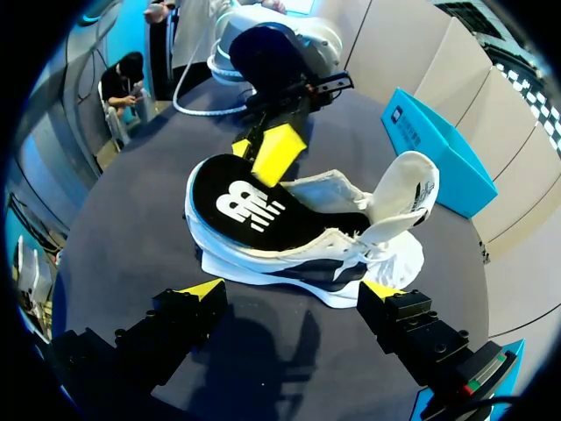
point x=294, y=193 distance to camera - 7 inches.
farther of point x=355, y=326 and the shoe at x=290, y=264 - Point x=355, y=326.
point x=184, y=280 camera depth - 7 inches.
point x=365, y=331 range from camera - 7 inches.
